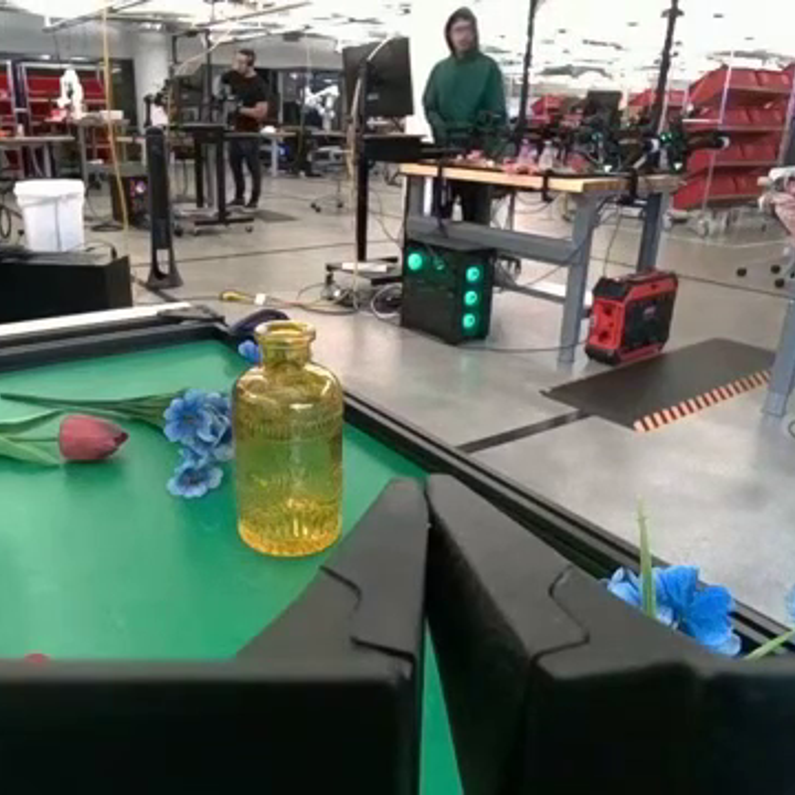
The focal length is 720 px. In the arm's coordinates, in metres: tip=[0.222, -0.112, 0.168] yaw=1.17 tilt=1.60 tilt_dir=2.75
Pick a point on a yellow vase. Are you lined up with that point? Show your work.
Yellow vase: pixel (285, 389)
Where the gripper would land if lowered straight down: below the picture
Offset right in the picture ≈ -0.039 m
Offset up in the picture ≈ 0.276 m
Picture right, in the arm's axes = (cos(yaw), sin(yaw)) = (cos(1.17), sin(1.17)) = (0.390, 0.921)
Picture up, in the arm's axes = (-sin(yaw), cos(yaw)) = (-0.921, 0.390)
Move = offset right * picture right + offset up * picture up = -0.039 * (0.390, 0.921) + 0.276 * (-0.921, 0.390) = (-0.269, 0.072) m
New position = tip + move = (0.222, -0.112) + (-0.269, 0.072) = (-0.047, -0.040) m
Distance to move = sqrt((-0.269)^2 + 0.072^2) = 0.278 m
Lined up (within 0.02 m)? 0.278 >= 0.02, so no
